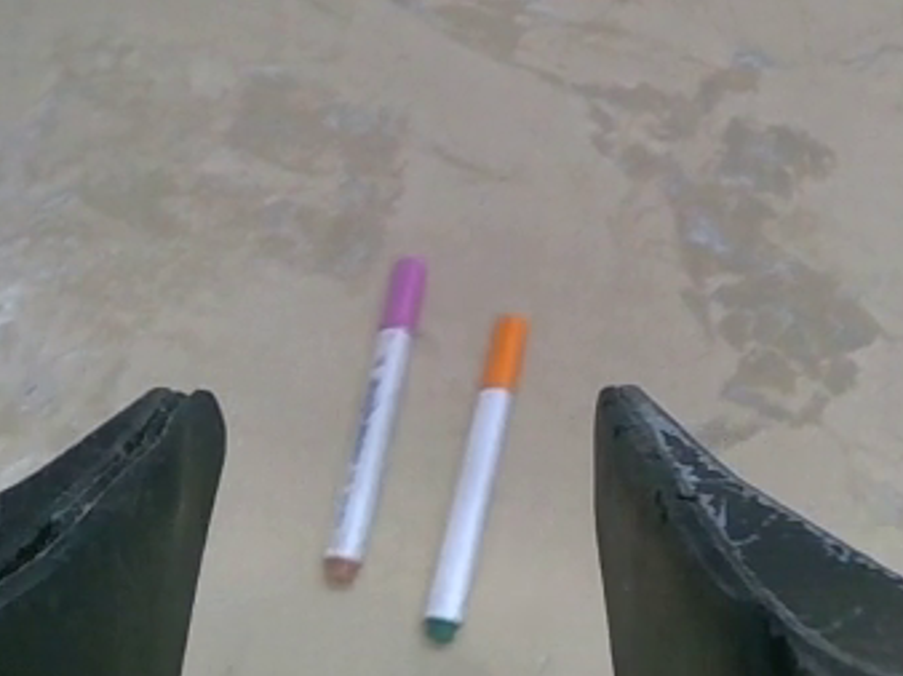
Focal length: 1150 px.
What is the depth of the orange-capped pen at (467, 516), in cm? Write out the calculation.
True size: about 12.3 cm
Edges: (438, 639), (515, 317)
Size in the image = sqrt((515 - 438)^2 + (639 - 317)^2) = 331 px
Distance from the camera = focal length * true size / size in the image = 1150 * 12.3 / 331 = 42.7 cm
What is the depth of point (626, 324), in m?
0.475
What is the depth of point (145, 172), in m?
0.436
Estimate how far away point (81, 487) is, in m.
0.103
